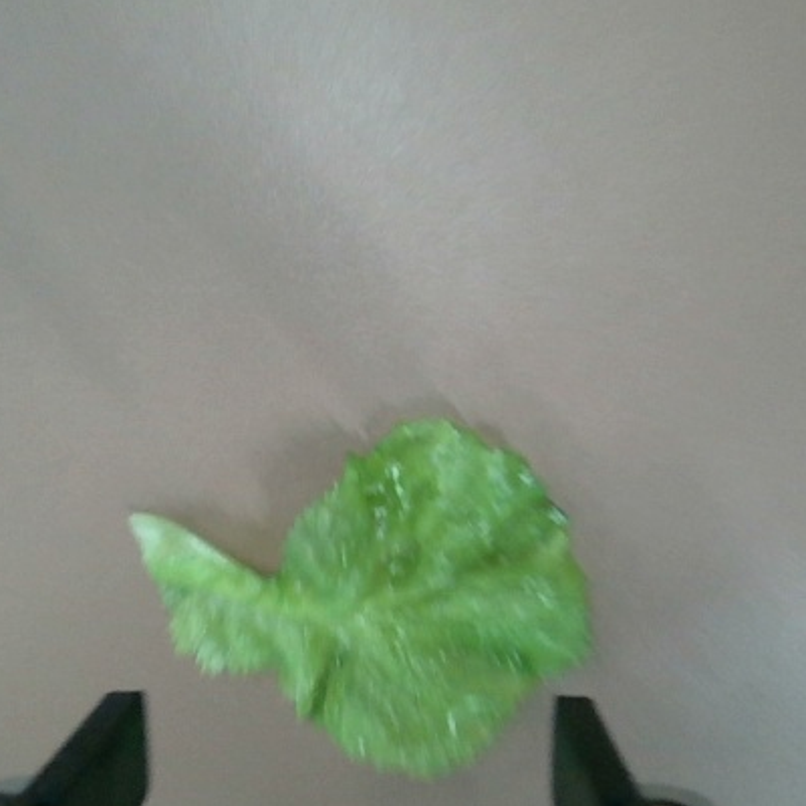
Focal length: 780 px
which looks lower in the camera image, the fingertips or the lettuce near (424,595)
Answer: The fingertips.
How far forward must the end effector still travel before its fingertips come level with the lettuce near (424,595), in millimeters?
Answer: 123 mm.
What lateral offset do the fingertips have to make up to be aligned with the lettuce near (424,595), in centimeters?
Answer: Right 2.0 cm.
